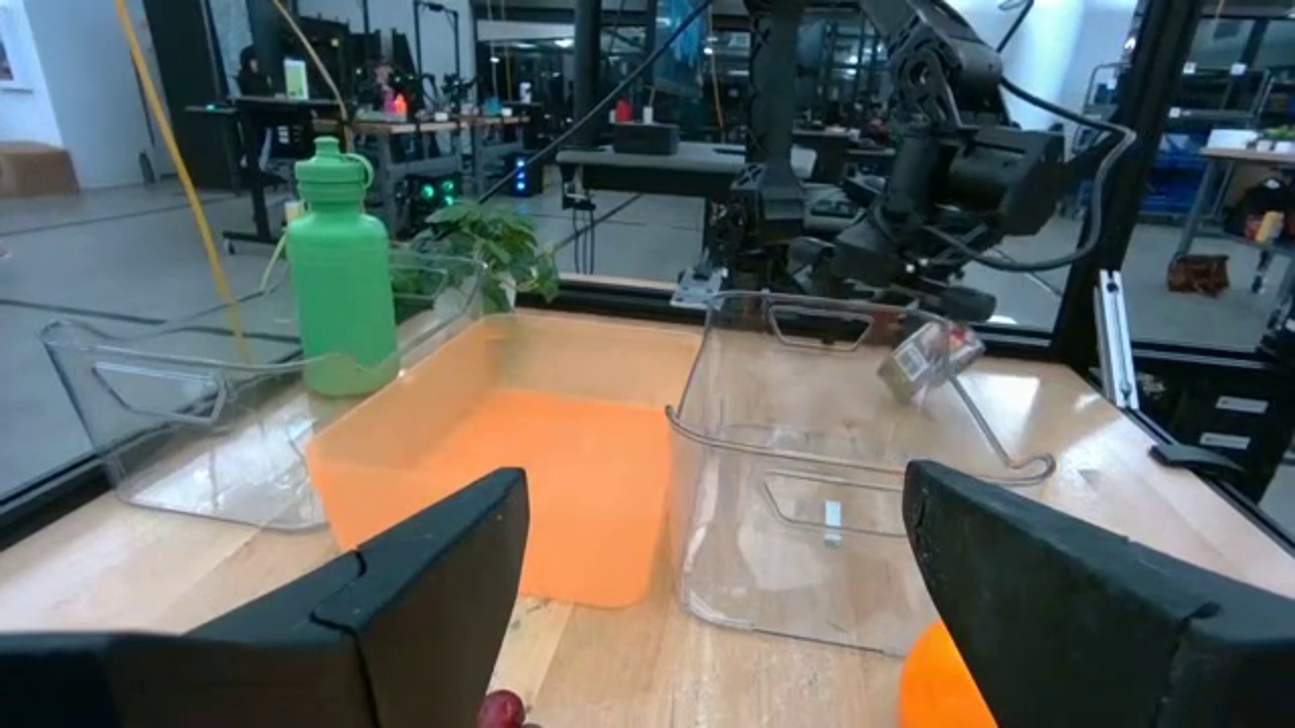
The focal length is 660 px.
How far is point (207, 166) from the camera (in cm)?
366.6
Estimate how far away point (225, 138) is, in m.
3.573
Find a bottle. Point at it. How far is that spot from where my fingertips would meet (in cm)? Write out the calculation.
Where the fingertips would meet: pixel (713, 485), depth: about 11.0 cm
Bottle: pixel (334, 241), depth: about 47.8 cm
Ahead = object depth - fingertip depth = 47.8 - 11.0 = 36.8 cm
Right of the fingertips: about -24.3 cm
Down from the fingertips: about -11.4 cm
Distance = sqrt(ahead^2 + right^2 + down^2) = sqrt(36.8^2 + (-24.3)^2 + (-11.4)^2) = 45.5 cm
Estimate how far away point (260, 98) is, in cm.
332.8
